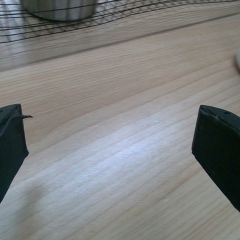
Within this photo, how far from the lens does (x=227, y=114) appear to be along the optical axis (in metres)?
0.091

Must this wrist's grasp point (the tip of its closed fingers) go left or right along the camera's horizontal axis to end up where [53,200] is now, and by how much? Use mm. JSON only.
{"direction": "left", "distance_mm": 36}

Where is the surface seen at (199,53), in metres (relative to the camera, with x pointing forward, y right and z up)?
(0.238, 0.083, 0.070)

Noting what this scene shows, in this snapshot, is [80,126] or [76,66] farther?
[76,66]

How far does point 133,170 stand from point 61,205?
0.051 m

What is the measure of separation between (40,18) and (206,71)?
0.572 ft

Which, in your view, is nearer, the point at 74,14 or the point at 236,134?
the point at 236,134

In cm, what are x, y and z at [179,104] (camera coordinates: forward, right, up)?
(18.9, 4.9, 1.3)

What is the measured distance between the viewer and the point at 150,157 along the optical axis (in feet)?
0.503

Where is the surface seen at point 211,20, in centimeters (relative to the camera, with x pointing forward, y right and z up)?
(28.7, 11.4, 12.6)

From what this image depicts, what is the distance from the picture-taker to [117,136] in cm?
15.6

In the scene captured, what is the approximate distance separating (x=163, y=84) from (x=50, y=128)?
0.107 meters

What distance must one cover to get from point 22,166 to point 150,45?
0.171 meters

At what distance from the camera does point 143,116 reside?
17.2cm

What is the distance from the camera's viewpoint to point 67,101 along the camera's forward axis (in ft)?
0.535

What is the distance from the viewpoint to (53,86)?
0.168 m

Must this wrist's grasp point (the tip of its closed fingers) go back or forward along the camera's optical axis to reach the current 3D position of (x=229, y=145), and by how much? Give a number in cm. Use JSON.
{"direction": "back", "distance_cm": 2.9}

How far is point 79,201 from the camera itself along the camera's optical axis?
0.411 ft

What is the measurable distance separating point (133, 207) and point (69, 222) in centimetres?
3.9

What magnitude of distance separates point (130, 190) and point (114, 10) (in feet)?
0.675

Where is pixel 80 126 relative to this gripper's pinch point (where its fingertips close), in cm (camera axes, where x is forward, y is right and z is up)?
(4.1, -2.6, -0.3)

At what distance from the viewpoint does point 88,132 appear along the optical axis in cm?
15.2

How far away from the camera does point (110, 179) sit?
13.7 cm

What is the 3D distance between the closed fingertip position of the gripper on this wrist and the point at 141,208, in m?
0.057

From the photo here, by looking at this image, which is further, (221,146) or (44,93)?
(44,93)

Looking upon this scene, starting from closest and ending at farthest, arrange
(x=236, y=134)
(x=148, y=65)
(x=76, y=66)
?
1. (x=236, y=134)
2. (x=76, y=66)
3. (x=148, y=65)

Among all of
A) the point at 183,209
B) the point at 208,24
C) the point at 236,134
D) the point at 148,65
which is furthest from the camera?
the point at 208,24
